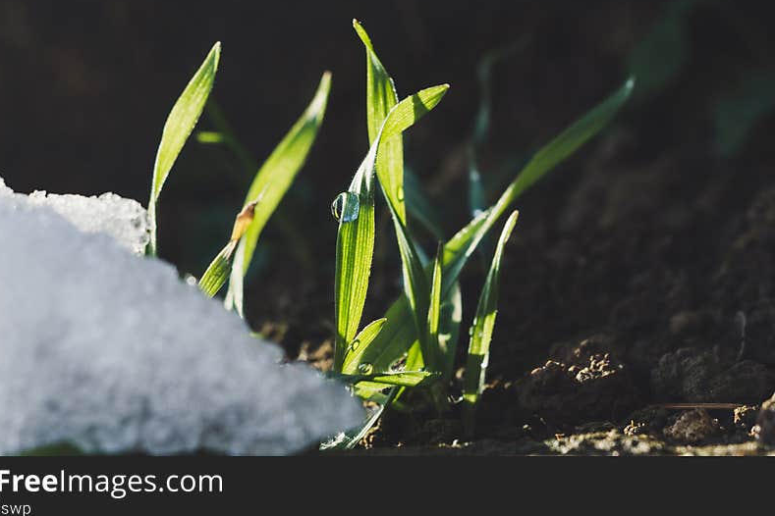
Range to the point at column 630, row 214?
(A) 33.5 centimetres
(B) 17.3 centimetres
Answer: (A) 33.5 centimetres
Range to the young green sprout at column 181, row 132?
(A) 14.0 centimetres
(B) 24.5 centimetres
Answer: (B) 24.5 centimetres
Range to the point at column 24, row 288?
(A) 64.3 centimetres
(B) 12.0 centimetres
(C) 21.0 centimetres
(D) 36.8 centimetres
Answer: (C) 21.0 centimetres
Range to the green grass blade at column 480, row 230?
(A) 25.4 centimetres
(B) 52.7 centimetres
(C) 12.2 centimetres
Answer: (A) 25.4 centimetres
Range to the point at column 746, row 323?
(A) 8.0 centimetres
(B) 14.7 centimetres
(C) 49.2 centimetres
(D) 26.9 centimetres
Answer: (D) 26.9 centimetres
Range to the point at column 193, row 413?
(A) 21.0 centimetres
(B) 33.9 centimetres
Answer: (A) 21.0 centimetres
